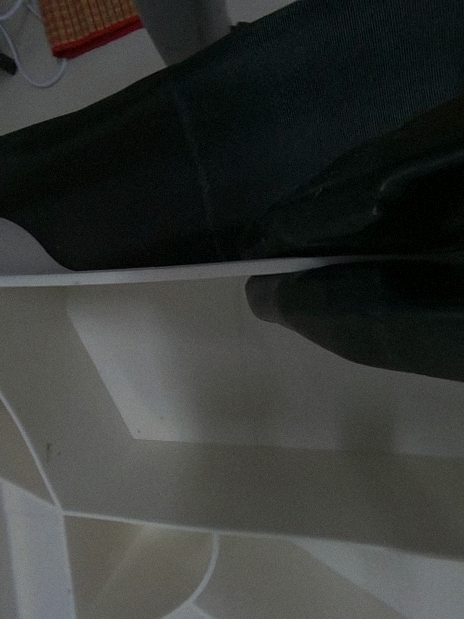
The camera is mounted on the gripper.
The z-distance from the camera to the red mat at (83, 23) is 32.9 in.
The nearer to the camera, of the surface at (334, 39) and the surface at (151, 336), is the surface at (334, 39).
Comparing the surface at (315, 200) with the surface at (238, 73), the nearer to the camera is the surface at (315, 200).
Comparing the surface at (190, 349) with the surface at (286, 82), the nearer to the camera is the surface at (286, 82).
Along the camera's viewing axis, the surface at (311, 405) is 5.6 in out.
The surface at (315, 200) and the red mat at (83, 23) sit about 40.3 in from each other.
